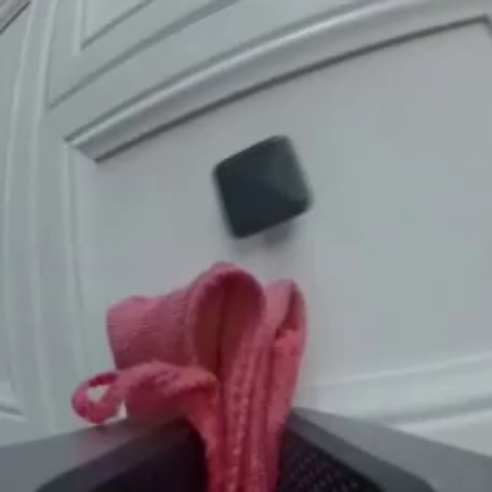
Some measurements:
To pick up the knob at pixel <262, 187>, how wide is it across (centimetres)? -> 3 centimetres
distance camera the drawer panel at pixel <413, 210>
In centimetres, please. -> 10 centimetres
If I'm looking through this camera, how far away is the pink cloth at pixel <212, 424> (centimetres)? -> 9 centimetres
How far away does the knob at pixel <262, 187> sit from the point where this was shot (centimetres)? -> 11 centimetres
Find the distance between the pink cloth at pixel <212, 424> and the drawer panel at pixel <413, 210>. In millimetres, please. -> 94 millimetres
